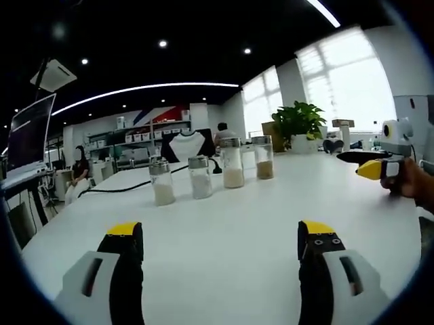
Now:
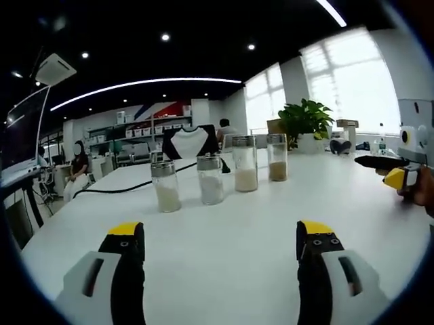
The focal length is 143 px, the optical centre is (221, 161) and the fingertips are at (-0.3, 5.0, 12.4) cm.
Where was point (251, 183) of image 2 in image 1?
[237, 180]
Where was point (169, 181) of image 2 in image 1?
[164, 179]
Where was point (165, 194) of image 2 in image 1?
[162, 191]
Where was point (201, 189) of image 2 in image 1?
[192, 186]
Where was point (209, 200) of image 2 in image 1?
[199, 195]
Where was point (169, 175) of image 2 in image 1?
[164, 172]
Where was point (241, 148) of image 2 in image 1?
[228, 149]
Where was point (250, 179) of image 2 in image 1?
[237, 176]
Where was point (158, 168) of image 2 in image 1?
[155, 167]
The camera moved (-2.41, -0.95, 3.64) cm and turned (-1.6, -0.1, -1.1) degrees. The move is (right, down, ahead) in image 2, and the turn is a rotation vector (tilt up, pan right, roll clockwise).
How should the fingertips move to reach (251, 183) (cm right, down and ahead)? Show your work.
In image 1: (237, 180)
Lens distortion: small
Without the rotation = (237, 180) rotated by (1.6, 0.1, 1.1) degrees = (237, 176)
Parallax in x = 237 - 251 = -14 px
Pixels from centre = 237 - 221 = 16 px
Depth = (focal length * move right - pixels from centre * move ahead) / parallax = (143 * (-2.41) - 16 * 3.64) / (-14) = (-344.63 - 58.24) / (-14) = -402.87 / (-14) = 28.8 cm
Right of the camera ~ 6.2 cm
Down from the camera ~ 4.5 cm
Offset = (right, down, depth) - fingertips = (6.2, 4.5, 28.8) - (-0.3, 5.0, 12.4) = (6.5, -0.5, 16.4) cm
Between the fingers? no
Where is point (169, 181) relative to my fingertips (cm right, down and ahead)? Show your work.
In image 1: (164, 179)
Lens distortion: small
Without the rotation = (164, 179) rotated by (1.6, 0.1, 1.1) degrees = (164, 174)
Parallax in y = 174 - 181 = -7 px, too small to triangulate
Estimated depth ~ 22.1 cm
Right of the camera ~ -8.5 cm
Down from the camera ~ 3.3 cm
Offset = (right, down, depth) - fingertips = (-8.5, 3.3, 22.1) - (-0.3, 5.0, 12.4) = (-8.2, -1.7, 9.7) cm
Between the fingers? no
